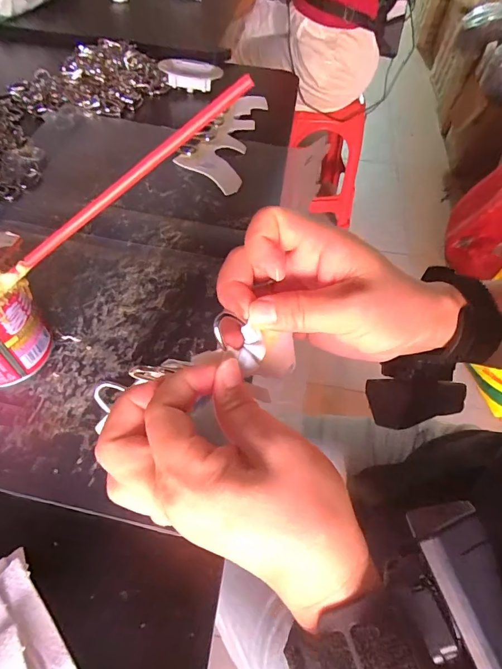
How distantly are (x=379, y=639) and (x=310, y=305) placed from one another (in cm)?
13.5

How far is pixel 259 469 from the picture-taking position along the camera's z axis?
15.9 cm

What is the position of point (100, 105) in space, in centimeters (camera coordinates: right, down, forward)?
(-19.0, -29.1, 50.6)

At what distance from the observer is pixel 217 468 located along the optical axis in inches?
6.06

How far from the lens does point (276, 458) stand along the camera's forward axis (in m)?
0.158

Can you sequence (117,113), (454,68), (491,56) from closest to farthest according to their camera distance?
(117,113) → (491,56) → (454,68)

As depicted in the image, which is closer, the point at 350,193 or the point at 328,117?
the point at 328,117

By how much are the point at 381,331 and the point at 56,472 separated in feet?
0.688

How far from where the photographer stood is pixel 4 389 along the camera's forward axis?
0.929 ft

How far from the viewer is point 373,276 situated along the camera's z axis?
19.8 cm

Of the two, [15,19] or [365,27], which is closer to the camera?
[15,19]

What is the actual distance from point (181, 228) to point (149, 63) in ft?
1.108

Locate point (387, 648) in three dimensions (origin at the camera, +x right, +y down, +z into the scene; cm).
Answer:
(4.7, 10.9, 13.9)

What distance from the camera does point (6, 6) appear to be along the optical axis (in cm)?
63.0

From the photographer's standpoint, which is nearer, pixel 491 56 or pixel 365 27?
pixel 365 27

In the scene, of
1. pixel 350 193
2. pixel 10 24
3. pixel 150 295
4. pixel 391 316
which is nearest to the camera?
pixel 391 316

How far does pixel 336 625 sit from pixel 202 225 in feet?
1.093

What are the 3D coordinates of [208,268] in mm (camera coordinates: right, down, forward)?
(-38, -58, 355)

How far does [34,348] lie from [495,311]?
296mm

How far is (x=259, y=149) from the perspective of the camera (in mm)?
496

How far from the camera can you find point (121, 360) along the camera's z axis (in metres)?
0.300

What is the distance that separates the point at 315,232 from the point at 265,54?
1.263 metres

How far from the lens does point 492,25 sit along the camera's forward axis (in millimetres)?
1867
